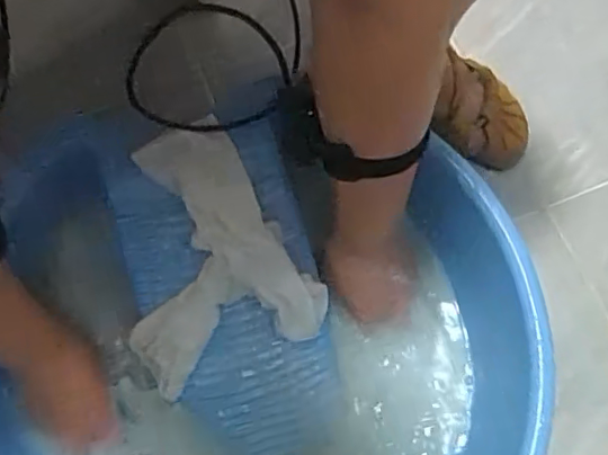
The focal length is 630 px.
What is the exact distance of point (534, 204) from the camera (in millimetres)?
725

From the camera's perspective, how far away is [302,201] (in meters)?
0.544

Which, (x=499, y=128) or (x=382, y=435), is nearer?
(x=382, y=435)

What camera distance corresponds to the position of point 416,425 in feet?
1.891

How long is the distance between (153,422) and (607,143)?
0.592m

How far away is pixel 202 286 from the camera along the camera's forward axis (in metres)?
0.545

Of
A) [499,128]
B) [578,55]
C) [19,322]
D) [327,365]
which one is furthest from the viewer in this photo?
[578,55]

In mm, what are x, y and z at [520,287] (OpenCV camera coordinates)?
(177, 49, 513)

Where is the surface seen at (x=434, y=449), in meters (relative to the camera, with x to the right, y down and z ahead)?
(0.117, 0.200, 0.568)

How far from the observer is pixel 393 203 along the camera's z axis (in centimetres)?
53.4

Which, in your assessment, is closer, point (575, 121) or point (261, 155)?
point (261, 155)

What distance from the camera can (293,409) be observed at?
57.8 centimetres

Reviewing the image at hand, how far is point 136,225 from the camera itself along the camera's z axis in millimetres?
547

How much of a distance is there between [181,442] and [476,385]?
0.896 ft

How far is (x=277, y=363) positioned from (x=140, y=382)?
0.123m

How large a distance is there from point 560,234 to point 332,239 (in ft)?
1.001

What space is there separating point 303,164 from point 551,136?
0.370 meters

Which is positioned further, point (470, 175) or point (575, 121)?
point (575, 121)

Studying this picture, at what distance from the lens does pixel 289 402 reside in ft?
1.896

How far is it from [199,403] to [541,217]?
0.430m

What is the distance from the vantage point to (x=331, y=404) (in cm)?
58.2

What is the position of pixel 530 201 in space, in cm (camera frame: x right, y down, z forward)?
(26.2, -3.1, 72.8)

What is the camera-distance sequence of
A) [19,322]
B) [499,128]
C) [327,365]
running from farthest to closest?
[499,128] → [327,365] → [19,322]
